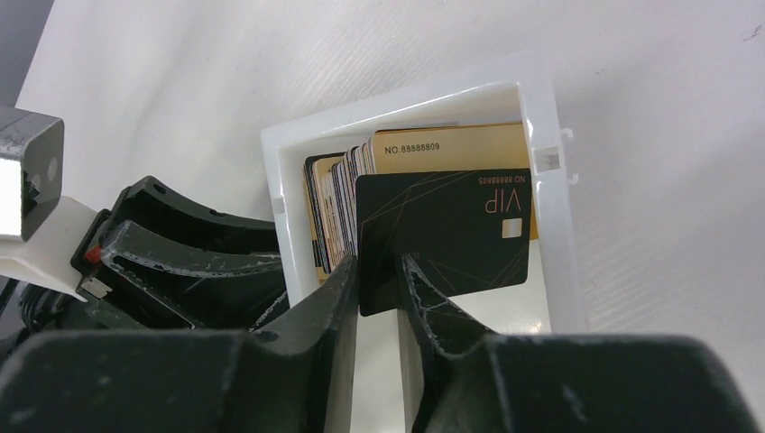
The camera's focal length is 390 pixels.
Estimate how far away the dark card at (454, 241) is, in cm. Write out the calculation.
Actual size: about 6.7 cm
Opposite edges: (359, 245), (528, 238)
Size in the image = sqrt((528 - 359)^2 + (245 - 238)^2) = 169 px
Depth = focal length * actual size / size in the image = 390 * 6.7 / 169 = 15.5 cm
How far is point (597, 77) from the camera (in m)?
0.18
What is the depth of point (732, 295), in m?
0.17
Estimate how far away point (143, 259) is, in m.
0.16
